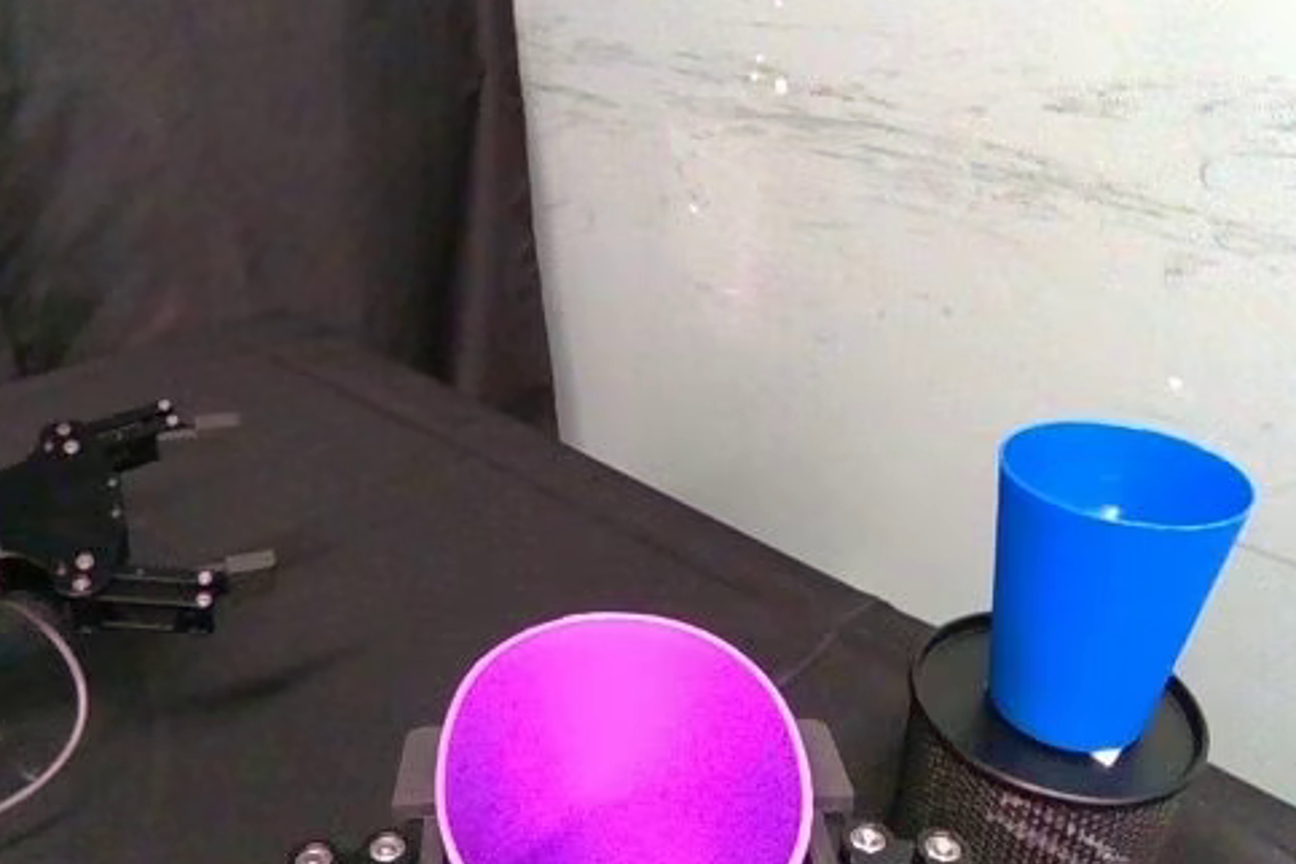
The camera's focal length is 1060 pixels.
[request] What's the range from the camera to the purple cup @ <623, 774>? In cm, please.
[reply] Its depth is about 17.2 cm.
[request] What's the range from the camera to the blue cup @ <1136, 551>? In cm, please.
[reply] Its depth is about 26.5 cm.
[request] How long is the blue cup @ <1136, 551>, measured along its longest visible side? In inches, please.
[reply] around 3.7 in
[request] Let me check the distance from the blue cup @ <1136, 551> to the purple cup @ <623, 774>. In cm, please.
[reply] I get 16.8 cm.
